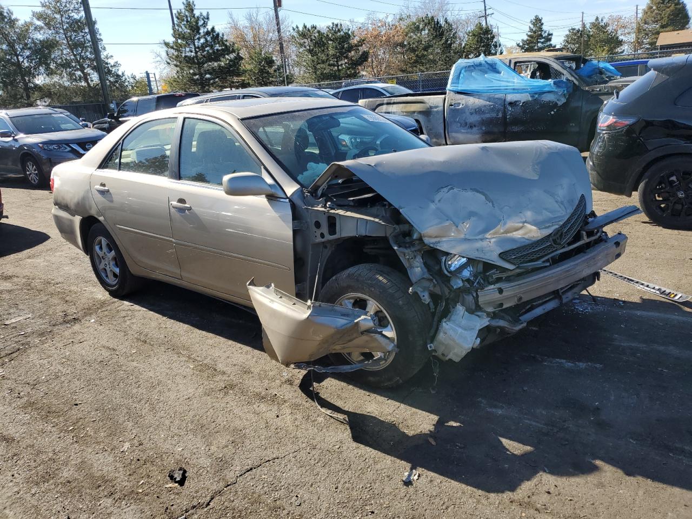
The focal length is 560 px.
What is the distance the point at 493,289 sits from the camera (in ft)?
10.3

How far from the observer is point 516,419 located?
317 centimetres

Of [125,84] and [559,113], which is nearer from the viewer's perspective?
[559,113]

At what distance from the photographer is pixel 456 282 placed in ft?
10.5

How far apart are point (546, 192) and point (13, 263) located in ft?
21.6

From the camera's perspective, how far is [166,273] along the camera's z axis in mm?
4781

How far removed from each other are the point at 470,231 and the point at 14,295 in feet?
16.6

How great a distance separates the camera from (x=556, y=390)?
3420mm

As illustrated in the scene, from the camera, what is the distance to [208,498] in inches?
110

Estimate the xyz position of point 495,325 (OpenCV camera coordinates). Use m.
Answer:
(0.87, 0.39, 3.25)

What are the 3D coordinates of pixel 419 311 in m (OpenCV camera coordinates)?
(0.43, 0.30, 3.25)

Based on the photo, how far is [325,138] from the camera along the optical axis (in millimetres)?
4340

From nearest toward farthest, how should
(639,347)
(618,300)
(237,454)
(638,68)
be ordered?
(237,454), (639,347), (618,300), (638,68)

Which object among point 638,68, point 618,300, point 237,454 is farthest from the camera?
point 638,68

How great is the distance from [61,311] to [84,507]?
3030 mm

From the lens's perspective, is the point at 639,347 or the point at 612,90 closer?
the point at 639,347

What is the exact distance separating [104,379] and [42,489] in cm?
116

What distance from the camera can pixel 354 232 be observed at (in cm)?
346

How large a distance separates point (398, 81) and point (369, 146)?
979 inches

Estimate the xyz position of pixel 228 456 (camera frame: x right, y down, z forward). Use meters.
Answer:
(-0.65, 1.10, 3.10)

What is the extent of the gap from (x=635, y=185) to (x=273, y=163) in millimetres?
4669

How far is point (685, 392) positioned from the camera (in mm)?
3264

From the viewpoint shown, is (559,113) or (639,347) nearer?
(639,347)
